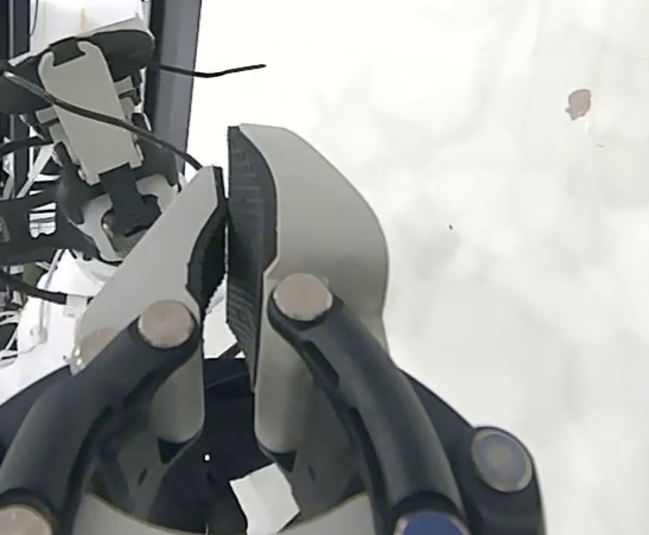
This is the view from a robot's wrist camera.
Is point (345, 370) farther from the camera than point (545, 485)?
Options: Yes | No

No

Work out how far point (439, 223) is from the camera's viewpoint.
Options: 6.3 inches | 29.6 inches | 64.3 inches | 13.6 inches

13.6 inches

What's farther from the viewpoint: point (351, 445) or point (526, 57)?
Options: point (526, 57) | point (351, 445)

point (526, 57)

